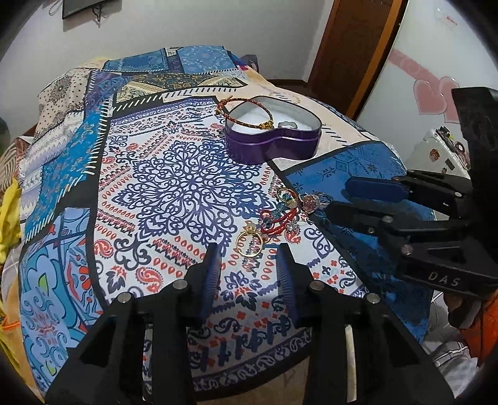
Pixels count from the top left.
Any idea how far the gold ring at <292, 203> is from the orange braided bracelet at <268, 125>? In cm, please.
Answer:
I get 8.9 cm.
